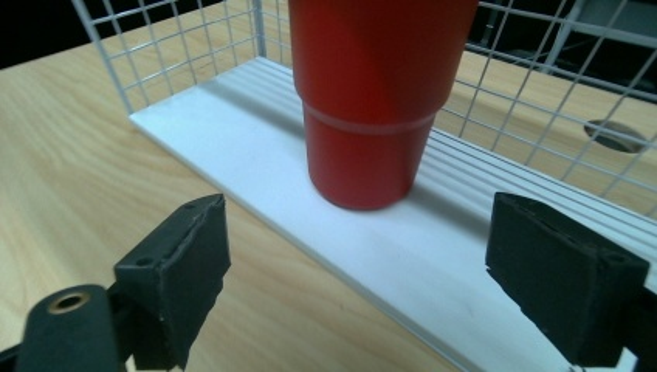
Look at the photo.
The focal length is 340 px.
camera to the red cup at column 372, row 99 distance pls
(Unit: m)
0.147

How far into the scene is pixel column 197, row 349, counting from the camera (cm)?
16.8

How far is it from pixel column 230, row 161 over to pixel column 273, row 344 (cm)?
13.3

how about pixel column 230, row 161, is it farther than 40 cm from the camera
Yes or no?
no

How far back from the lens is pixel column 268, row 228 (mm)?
221

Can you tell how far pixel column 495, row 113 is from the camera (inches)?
12.6

